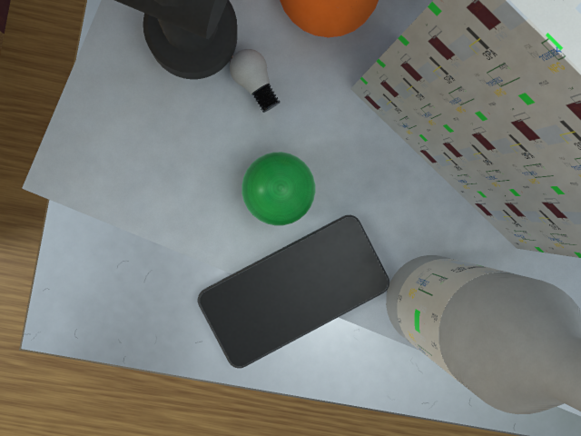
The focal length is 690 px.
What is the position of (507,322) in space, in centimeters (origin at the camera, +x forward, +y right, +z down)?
(35.4, 11.2, 5.4)

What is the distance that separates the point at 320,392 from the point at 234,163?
199 mm

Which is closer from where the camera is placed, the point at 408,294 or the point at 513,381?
the point at 513,381

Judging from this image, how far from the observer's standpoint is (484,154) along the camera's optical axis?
0.441m

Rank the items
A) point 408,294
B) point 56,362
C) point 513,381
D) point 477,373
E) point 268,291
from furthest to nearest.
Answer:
1. point 56,362
2. point 268,291
3. point 408,294
4. point 477,373
5. point 513,381

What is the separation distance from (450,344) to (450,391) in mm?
197

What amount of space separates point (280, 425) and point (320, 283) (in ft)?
2.399

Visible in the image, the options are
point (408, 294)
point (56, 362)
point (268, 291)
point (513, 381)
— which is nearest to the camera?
point (513, 381)

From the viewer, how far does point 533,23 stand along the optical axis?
0.892 feet

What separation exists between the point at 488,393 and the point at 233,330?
234mm

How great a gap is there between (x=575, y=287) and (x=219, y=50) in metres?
0.351

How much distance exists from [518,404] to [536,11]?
201 mm

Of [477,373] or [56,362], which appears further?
[56,362]

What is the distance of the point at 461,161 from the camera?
48.9 centimetres

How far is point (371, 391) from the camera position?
1.856 feet

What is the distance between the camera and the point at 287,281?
1.804ft

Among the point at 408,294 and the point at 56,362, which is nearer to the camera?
the point at 408,294

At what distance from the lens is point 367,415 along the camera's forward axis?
122.3 cm

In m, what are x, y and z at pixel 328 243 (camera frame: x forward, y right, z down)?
(0.552, 0.030, 0.021)

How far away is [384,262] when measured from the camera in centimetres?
56.4

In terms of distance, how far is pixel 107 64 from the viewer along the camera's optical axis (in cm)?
54.5

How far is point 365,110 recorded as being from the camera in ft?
1.840

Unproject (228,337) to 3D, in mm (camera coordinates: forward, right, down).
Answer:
(547, -50, 95)
